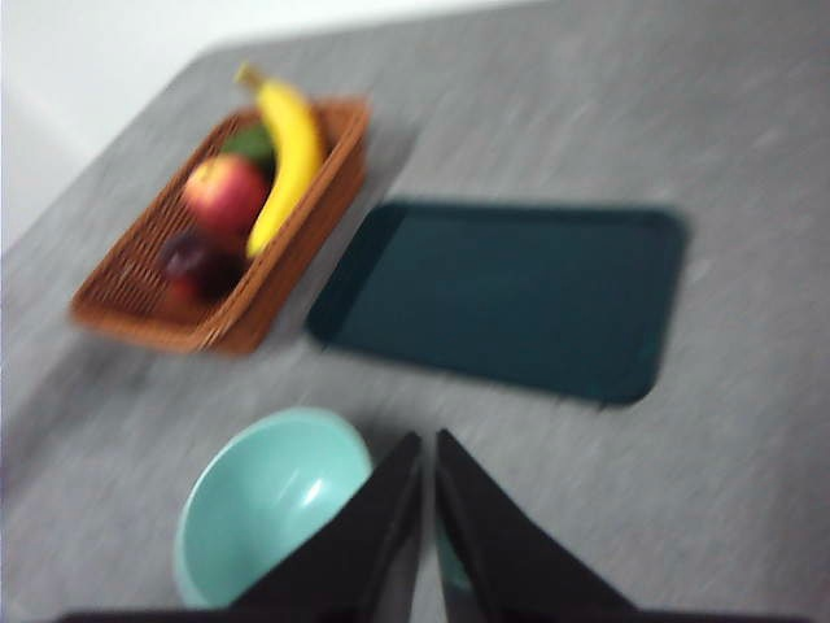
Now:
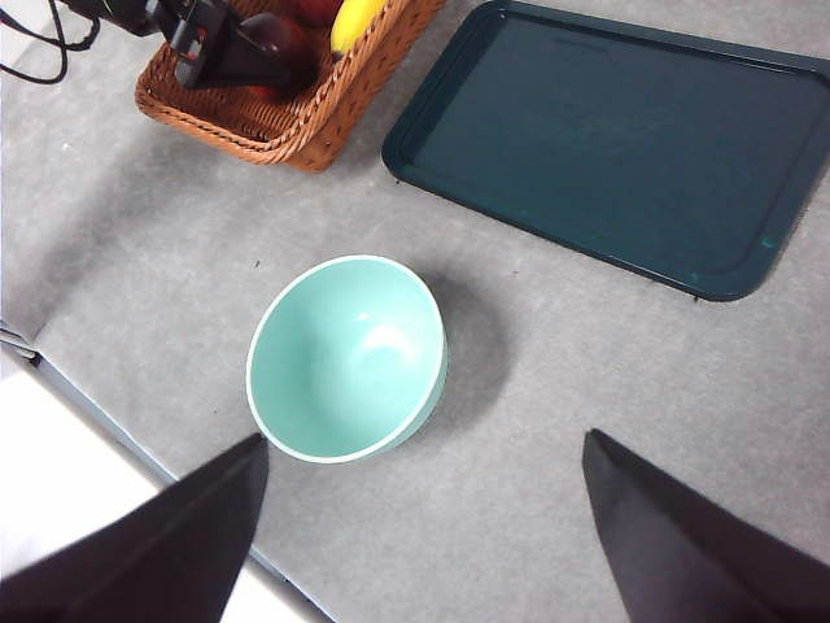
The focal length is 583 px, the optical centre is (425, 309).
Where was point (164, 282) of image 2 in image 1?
[91, 485]
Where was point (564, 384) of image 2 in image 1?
hidden
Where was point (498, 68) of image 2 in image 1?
[401, 247]
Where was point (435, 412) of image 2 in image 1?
hidden
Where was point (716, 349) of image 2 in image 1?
[630, 449]
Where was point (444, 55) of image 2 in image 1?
[354, 244]
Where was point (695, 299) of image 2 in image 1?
[601, 408]
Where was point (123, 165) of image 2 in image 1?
[56, 380]
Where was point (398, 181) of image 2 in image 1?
[324, 348]
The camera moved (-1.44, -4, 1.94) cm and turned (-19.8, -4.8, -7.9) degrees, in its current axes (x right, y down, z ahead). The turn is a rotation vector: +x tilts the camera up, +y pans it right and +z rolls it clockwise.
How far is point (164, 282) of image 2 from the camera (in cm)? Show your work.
In image 1: (91, 485)
Lens distortion: small
Without the rotation = (91, 485) rotated by (19.8, 4.8, 7.9) degrees = (156, 235)
Parallax in y = 235 - 282 = -47 px
Pixels from centre = 235 - 309 = -74 px
Depth = (focal length * move down - pixels from centre * move ahead) / parallax = (583 * (-4) - (-74) * 1.94) / (-47) = (-2332 - (-143.56)) / (-47) = -2188.44 / (-47) = 46.6 cm
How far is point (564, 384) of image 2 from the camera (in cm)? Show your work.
In image 1: hidden, so can't triangulate
Estimated depth ~ 32.8 cm
